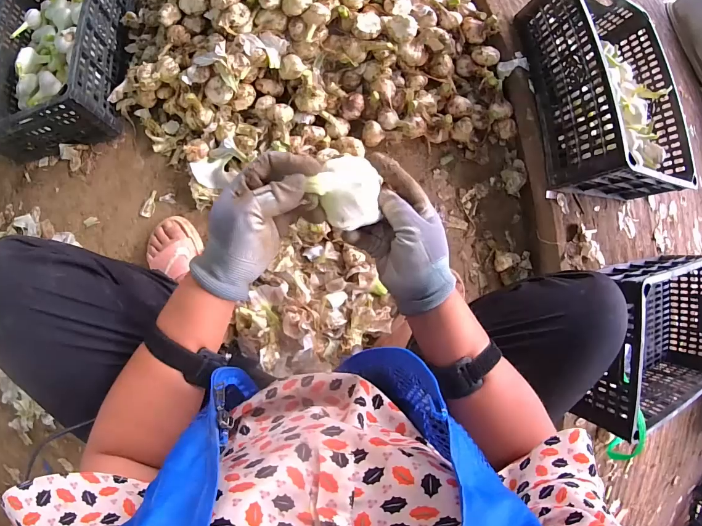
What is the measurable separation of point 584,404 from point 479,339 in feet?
1.661

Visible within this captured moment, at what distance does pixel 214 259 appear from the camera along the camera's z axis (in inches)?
11.82

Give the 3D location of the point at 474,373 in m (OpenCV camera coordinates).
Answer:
(0.119, 0.102, 0.336)

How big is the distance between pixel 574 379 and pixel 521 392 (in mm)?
84

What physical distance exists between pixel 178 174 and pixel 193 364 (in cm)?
50.2

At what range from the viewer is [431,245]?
0.344 meters

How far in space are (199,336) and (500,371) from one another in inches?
11.22

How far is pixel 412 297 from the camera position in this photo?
0.356 metres

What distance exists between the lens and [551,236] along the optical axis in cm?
72.5

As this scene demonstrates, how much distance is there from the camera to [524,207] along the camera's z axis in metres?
0.842

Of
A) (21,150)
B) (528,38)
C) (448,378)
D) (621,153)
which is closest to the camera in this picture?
(448,378)

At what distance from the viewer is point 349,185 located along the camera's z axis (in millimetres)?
318

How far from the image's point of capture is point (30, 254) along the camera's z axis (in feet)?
0.872

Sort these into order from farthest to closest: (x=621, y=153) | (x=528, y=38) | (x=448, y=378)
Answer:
(x=528, y=38) > (x=621, y=153) > (x=448, y=378)

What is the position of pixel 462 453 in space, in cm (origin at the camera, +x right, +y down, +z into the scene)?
(7.4, 11.9, 21.3)

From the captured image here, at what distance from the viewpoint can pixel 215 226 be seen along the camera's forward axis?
0.300m

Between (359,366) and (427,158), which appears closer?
(359,366)

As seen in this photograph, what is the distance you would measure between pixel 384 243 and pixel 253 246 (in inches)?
5.60

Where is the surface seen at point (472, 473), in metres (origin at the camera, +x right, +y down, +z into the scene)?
(0.084, 0.137, 0.214)

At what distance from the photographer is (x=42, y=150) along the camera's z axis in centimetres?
60.6

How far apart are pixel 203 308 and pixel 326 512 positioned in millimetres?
197

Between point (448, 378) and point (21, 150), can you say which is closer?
point (448, 378)
